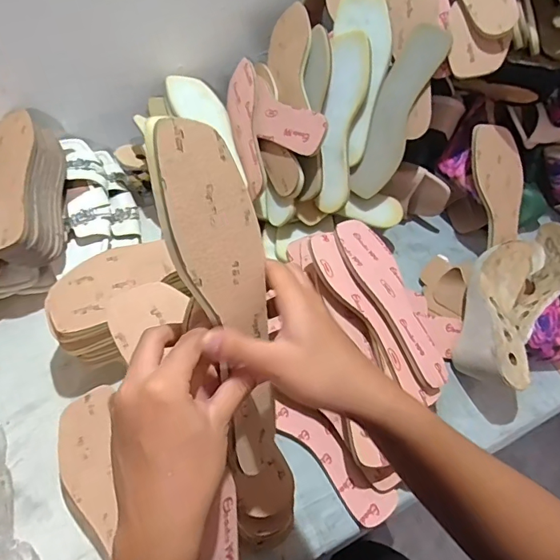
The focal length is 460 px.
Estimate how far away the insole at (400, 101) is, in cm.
64.5
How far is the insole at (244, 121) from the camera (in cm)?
69.8
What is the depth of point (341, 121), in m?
0.641
